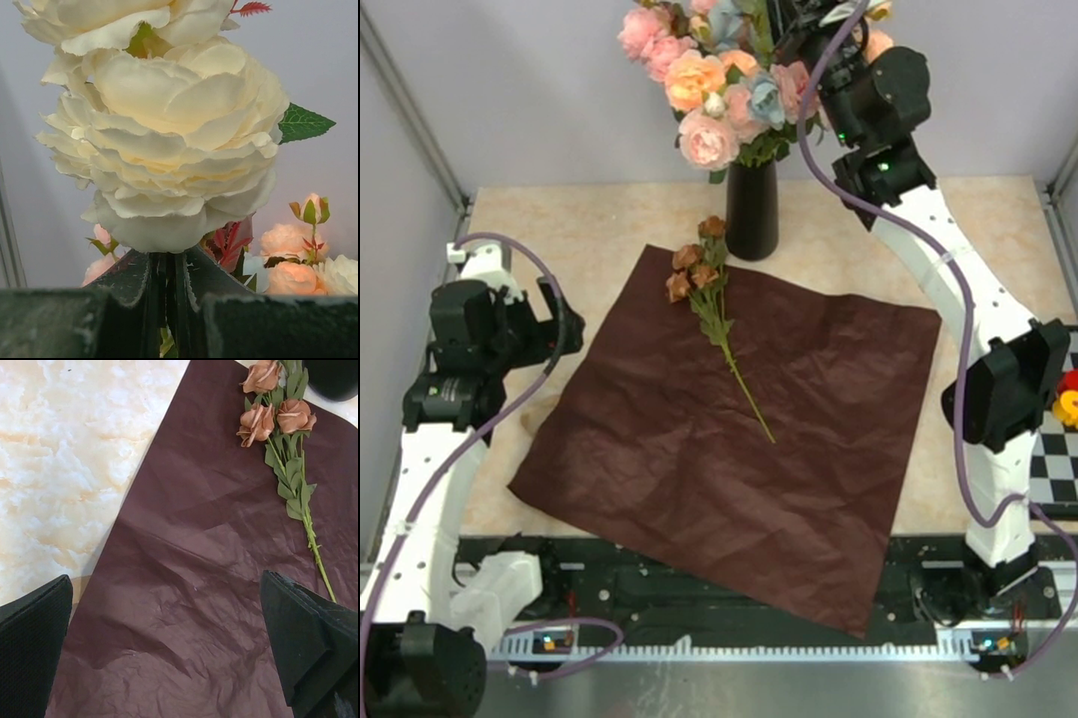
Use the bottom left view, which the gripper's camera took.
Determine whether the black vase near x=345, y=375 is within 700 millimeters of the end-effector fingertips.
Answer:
yes
